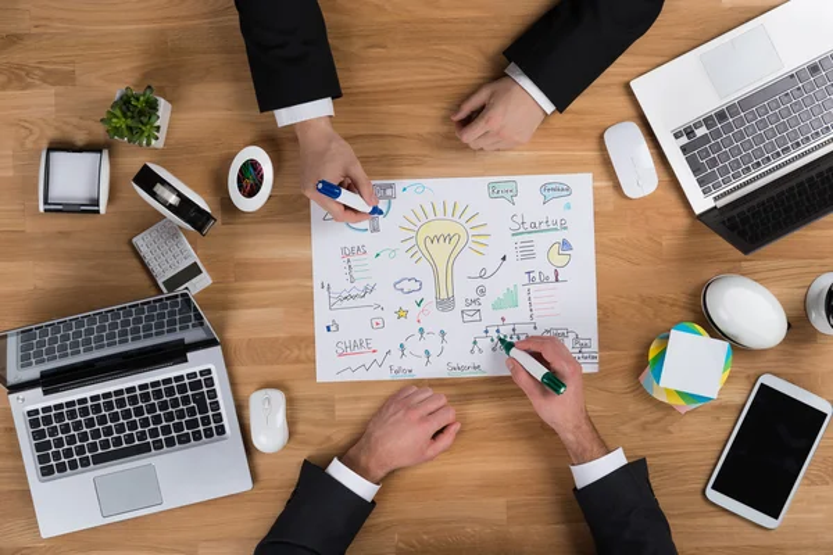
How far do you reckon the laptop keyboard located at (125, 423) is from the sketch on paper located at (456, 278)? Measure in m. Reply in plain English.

My estimate is 0.53 metres.

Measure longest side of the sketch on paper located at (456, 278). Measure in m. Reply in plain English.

I'd guess 0.42 metres.

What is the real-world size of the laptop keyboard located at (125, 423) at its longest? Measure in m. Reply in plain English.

About 0.28 metres.

